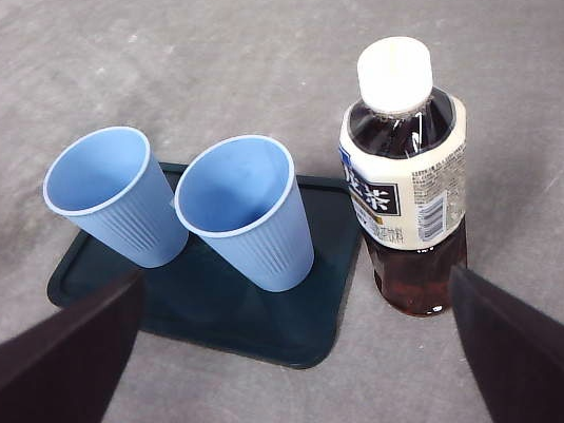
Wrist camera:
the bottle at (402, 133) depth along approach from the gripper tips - 97mm
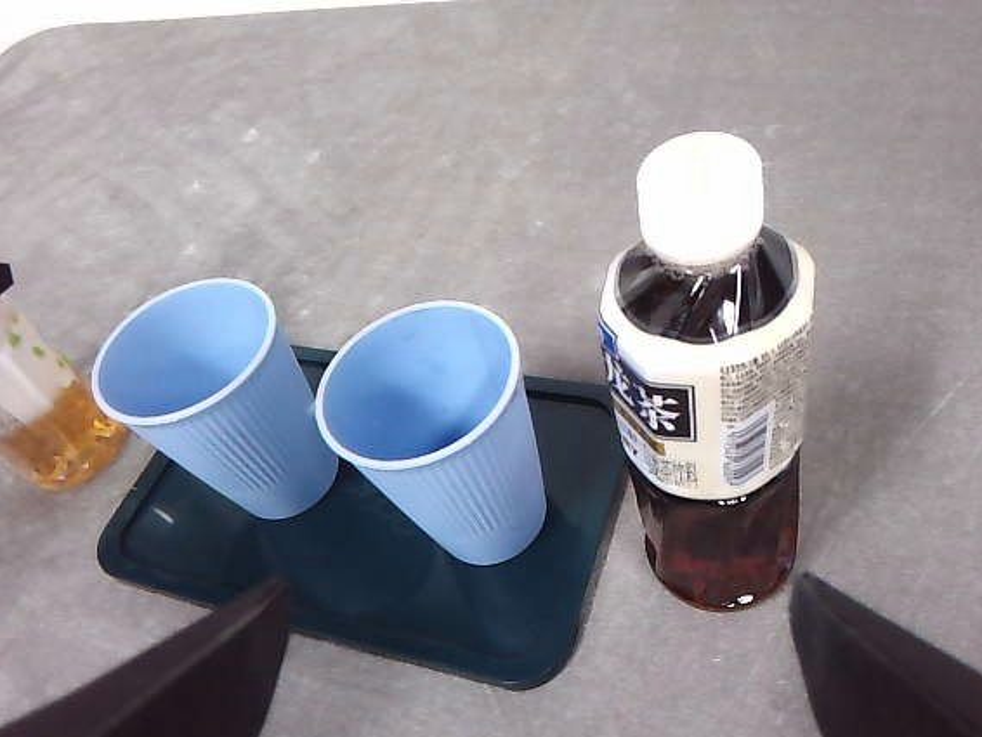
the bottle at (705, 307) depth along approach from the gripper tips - 97mm
